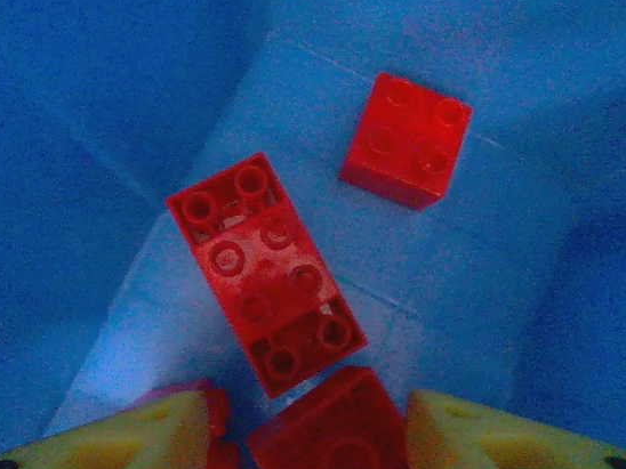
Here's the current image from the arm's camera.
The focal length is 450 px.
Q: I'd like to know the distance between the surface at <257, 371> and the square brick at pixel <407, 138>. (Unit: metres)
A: 0.081
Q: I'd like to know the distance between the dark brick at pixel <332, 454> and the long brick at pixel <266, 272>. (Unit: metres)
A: 0.048
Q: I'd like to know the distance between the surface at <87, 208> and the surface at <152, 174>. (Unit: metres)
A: 0.026
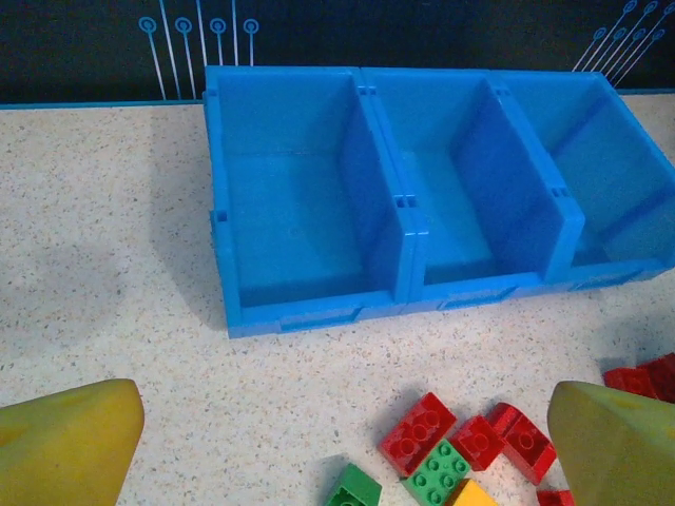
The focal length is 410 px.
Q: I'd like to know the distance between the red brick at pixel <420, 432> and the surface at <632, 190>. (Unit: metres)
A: 0.364
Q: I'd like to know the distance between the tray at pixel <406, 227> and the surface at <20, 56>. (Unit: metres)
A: 0.456
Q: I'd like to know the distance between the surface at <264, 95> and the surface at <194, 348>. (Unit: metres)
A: 0.250
